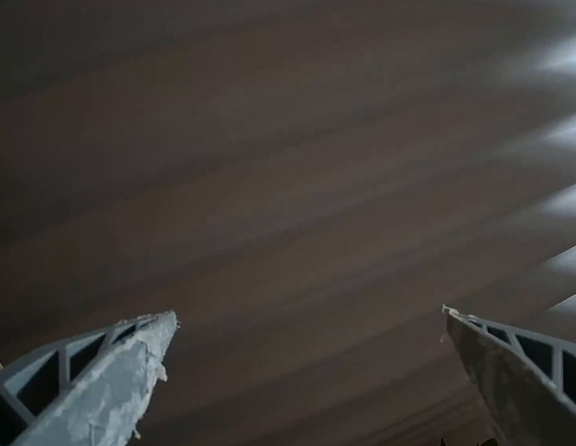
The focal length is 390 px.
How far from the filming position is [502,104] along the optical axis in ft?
3.22

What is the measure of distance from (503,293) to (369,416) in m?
0.58

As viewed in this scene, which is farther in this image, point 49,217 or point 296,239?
point 296,239

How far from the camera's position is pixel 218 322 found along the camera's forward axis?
94.5cm

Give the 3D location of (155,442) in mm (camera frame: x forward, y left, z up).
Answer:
(1027, 371, -605)

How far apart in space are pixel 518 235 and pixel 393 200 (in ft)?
1.54

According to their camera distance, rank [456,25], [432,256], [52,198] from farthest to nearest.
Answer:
1. [432,256]
2. [456,25]
3. [52,198]

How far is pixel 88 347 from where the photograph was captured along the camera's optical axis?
8.5cm

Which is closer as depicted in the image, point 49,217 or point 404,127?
point 49,217

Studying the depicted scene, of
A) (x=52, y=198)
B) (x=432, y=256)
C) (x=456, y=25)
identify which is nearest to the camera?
(x=52, y=198)

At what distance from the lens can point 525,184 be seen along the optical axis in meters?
1.06

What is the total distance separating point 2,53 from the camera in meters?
0.68

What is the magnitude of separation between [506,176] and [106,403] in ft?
3.92

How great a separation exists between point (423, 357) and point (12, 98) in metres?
1.23

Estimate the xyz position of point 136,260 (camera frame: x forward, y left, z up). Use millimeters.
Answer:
(875, 342, -85)

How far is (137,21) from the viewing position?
2.368 feet

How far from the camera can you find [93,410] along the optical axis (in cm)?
7.4

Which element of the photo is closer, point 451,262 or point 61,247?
point 61,247

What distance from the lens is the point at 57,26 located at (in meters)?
0.69

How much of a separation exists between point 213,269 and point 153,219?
183 mm

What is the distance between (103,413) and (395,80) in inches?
37.11

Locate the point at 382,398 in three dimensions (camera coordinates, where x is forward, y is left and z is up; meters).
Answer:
(1.159, -0.288, -0.547)

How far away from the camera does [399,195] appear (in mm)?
1004
